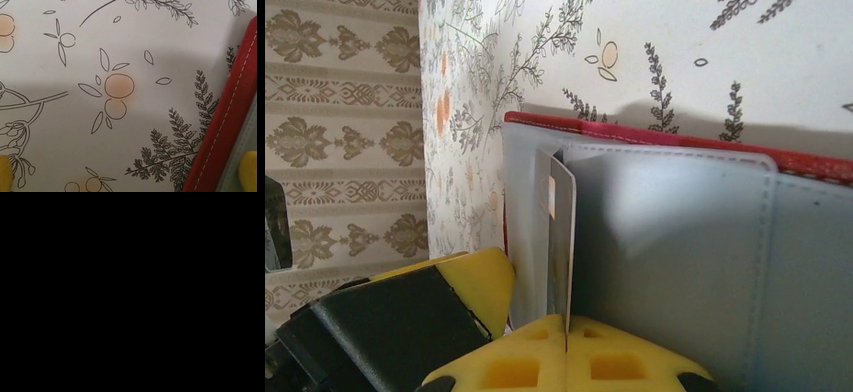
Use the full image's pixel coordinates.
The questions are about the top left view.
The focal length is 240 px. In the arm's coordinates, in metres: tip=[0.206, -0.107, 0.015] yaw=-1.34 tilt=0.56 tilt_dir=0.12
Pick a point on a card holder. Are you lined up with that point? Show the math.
Card holder: pixel (216, 138)
Going straight down, the gripper lands at: (126, 160)
Gap right in the image ≈ 0.038 m
Gap up in the image ≈ 0.009 m
Image right, in the arm's axes = (cos(yaw), sin(yaw)) = (cos(-1.34), sin(-1.34)) = (0.229, -0.973)
Image up, in the arm's axes = (-sin(yaw), cos(yaw)) = (0.973, 0.229)
Move = gap right · image right + gap up · image up = 0.038 · (0.229, -0.973) + 0.009 · (0.973, 0.229) = (0.017, -0.035) m
New position = tip + move = (0.206, -0.107) + (0.017, -0.035) = (0.223, -0.142) m
Distance to move = √(0.017² + (-0.035)²) = 0.039 m
Lined up (within 0.02 m)? 0.039 ≥ 0.02, so no
